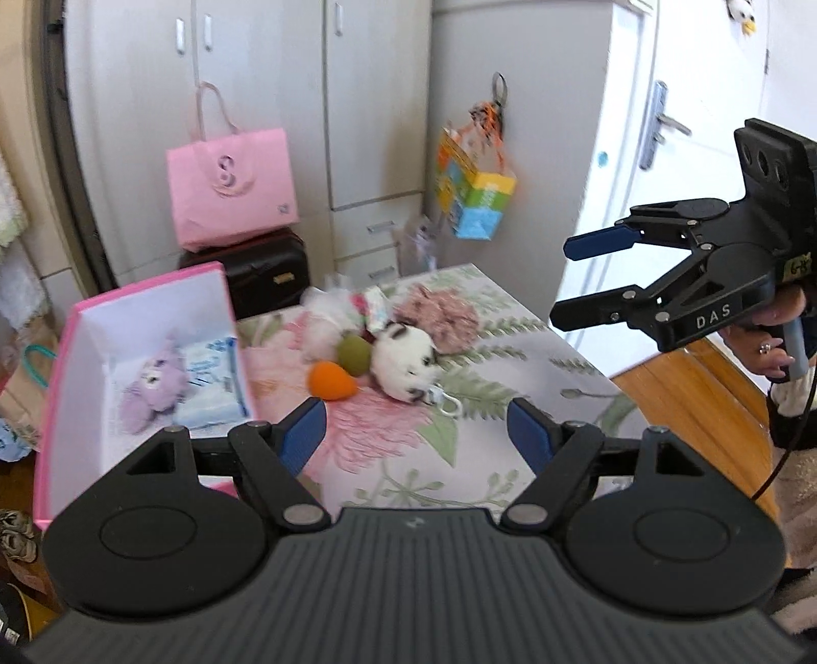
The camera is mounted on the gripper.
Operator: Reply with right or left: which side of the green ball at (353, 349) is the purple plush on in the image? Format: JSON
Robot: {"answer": "left"}
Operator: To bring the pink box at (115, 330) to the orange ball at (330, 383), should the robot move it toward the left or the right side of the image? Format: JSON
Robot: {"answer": "right"}
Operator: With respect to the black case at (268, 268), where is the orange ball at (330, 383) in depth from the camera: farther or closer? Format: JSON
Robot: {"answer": "closer"}
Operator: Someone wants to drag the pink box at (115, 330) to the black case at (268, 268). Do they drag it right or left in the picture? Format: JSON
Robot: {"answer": "right"}
